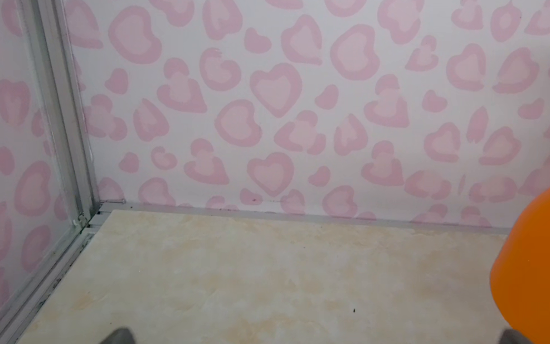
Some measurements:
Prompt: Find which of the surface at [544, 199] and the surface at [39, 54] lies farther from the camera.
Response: the surface at [39, 54]

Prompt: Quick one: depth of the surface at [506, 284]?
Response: 23.8 cm

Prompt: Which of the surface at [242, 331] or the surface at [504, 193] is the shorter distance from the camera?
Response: the surface at [242, 331]

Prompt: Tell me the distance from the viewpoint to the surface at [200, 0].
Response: 48.4 cm

